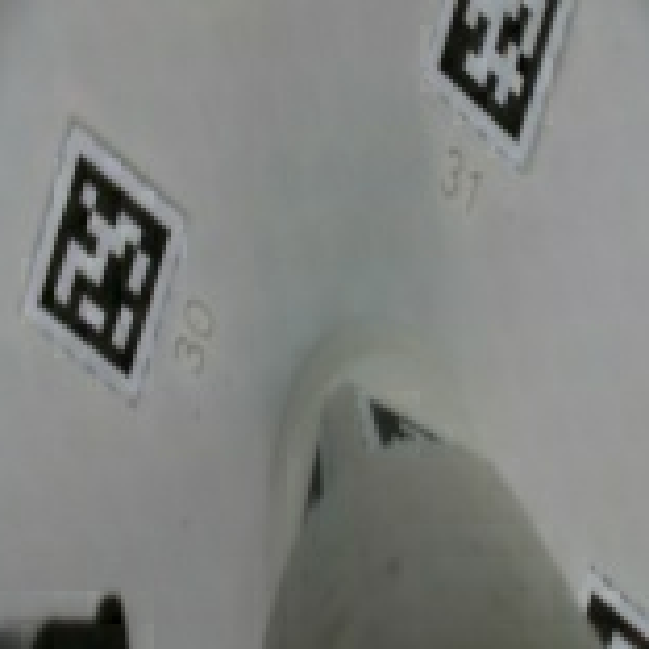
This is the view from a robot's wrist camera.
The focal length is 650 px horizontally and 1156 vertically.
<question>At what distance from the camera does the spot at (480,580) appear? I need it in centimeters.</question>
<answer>Estimated at 6.3 cm.</answer>
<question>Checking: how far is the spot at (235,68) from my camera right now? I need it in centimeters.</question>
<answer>The depth is 13.7 cm.</answer>
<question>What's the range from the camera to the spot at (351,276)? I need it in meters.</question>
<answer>0.142 m or so.</answer>
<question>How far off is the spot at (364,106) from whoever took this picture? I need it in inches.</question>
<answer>Around 5.5 in.</answer>
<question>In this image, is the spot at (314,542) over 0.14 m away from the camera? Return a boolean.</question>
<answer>false</answer>
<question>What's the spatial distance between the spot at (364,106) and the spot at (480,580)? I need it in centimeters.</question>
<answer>Around 8.6 cm.</answer>
